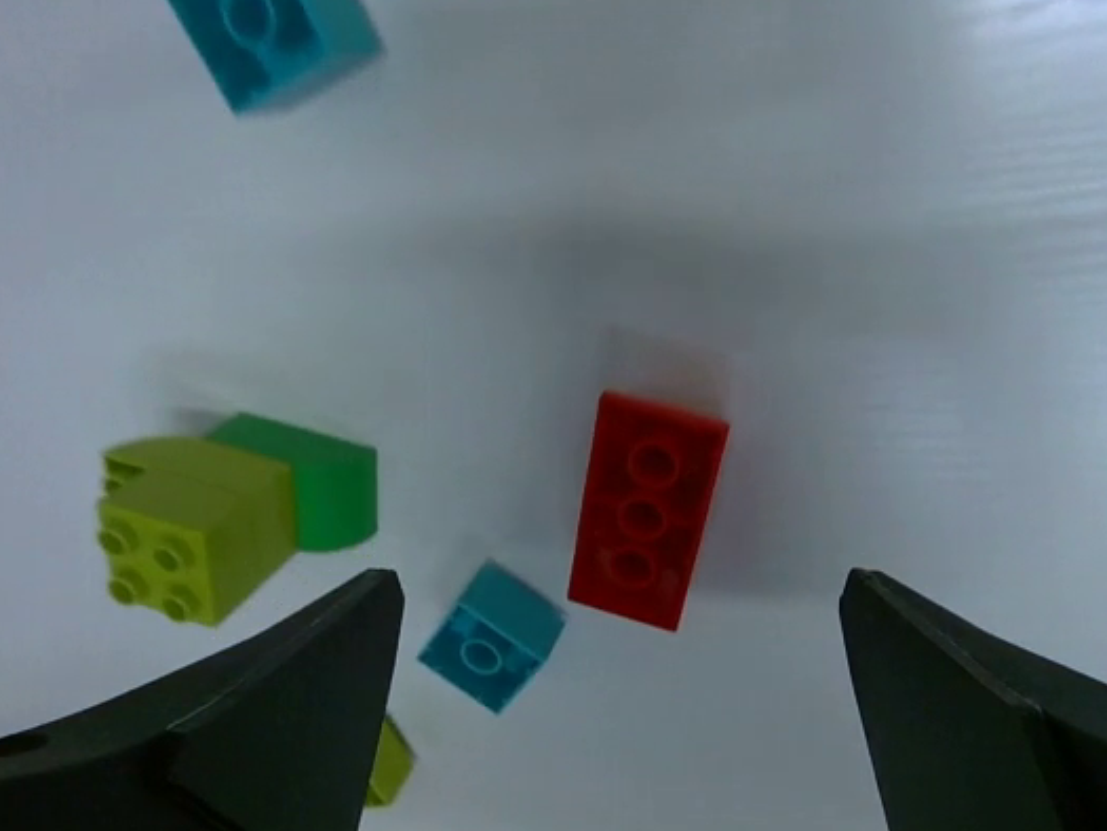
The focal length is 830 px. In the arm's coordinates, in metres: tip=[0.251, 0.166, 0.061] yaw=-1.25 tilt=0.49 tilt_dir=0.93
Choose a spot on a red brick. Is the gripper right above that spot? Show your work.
Red brick: pixel (648, 507)
Spot straight below the gripper: (691, 449)
Gap right in the picture: about -0.011 m
Gap up in the picture: about -0.018 m
Picture right, in the arm's axes = (cos(yaw), sin(yaw)) = (cos(-1.25), sin(-1.25)) = (0.315, -0.949)
Picture up, in the arm's axes = (-sin(yaw), cos(yaw)) = (0.949, 0.315)
Move = gap right * picture right + gap up * picture up = -0.011 * (0.315, -0.949) + (-0.018) * (0.949, 0.315) = (-0.021, 0.005) m
Goal = tip + move = (0.251, 0.166) + (-0.021, 0.005) = (0.230, 0.171) m
Distance to move = sqrt((-0.021)^2 + 0.005^2) = 0.022 m
Lined up (within 0.02 m)? 0.022 >= 0.02, so no
